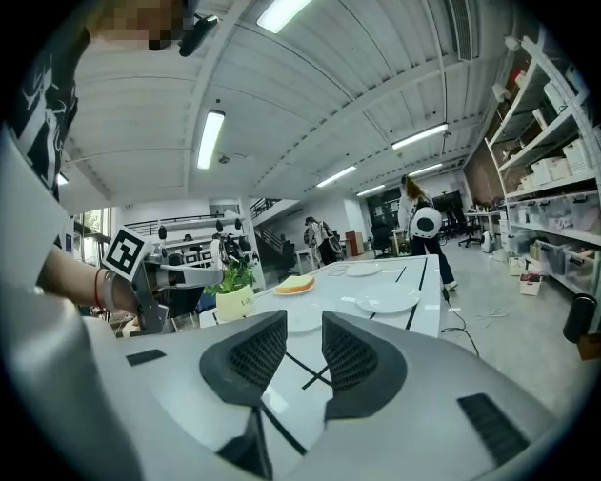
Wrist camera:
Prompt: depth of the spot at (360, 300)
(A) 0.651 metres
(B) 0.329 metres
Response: B

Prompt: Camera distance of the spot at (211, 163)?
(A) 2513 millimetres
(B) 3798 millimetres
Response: A

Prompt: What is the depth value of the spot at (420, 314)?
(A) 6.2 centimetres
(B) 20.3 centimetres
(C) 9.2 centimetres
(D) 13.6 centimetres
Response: B

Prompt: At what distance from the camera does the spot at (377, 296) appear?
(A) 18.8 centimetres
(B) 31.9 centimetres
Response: B

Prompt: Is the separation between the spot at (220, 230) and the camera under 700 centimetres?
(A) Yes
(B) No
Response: A

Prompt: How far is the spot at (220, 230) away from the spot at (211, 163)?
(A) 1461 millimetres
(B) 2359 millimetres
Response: A

